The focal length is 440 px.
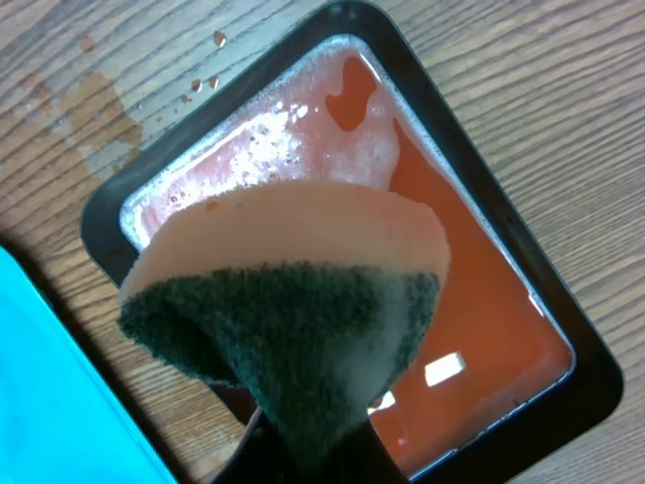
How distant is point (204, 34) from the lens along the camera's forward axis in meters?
0.237

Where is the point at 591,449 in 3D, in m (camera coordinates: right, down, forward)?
(0.184, 0.142, 0.302)

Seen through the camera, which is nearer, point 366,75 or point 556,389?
point 366,75

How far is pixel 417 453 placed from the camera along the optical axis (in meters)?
0.294

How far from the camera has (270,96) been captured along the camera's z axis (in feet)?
0.779

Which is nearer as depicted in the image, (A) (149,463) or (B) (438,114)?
(B) (438,114)

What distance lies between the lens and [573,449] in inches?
11.85

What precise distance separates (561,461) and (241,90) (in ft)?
1.043

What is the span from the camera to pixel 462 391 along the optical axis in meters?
0.285

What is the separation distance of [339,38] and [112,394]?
24.7 cm

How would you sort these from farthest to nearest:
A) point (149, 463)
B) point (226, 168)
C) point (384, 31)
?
point (149, 463) > point (226, 168) > point (384, 31)

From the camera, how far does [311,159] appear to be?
9.70 inches

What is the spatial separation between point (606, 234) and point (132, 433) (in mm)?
323

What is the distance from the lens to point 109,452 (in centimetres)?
28.2

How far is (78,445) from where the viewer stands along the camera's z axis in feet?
0.920

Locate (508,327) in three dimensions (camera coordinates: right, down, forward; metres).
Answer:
(0.116, 0.053, 0.276)

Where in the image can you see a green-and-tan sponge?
[289,323]
